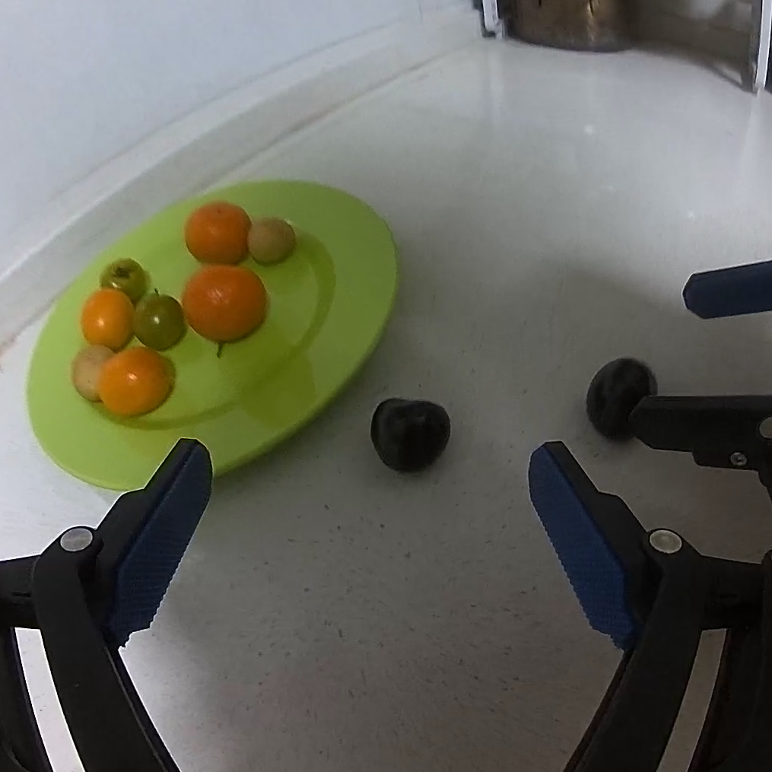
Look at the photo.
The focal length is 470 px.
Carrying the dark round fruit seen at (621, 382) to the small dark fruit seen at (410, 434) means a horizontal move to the left in the frame.
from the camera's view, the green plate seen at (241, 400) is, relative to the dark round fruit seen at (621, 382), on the left.
